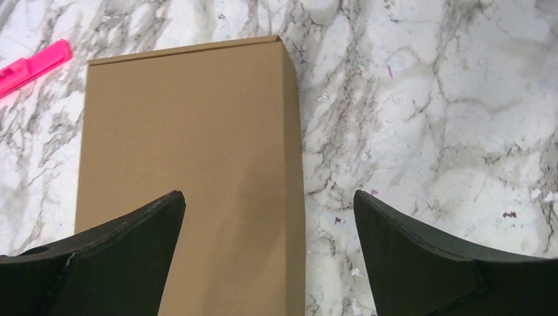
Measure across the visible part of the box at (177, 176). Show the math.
True size ≈ 19.0 cm
Edges: (79, 176), (302, 176)
Size in the image = 302 - 79 = 223 px
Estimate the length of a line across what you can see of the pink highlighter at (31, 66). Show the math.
True size ≈ 2.7 cm
Edges: (27, 58), (38, 77)
Size in the image = √((38 - 27)² + (77 - 58)²) = 22 px
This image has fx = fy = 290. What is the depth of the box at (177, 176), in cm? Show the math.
Depth = focal length × true size / size in the image = 290 × 19.0 / 223 = 24.7 cm
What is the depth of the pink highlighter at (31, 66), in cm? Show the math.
Depth = focal length × true size / size in the image = 290 × 2.7 / 22 = 35.6 cm
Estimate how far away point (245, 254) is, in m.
0.204
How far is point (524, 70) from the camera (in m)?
0.239
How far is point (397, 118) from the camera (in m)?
0.255
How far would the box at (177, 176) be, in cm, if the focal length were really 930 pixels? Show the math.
Depth = focal length × true size / size in the image = 930 × 19.0 / 223 = 79.2 cm
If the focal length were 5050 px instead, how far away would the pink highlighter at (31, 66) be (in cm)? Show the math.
Depth = focal length × true size / size in the image = 5050 × 2.7 / 22 = 619.8 cm
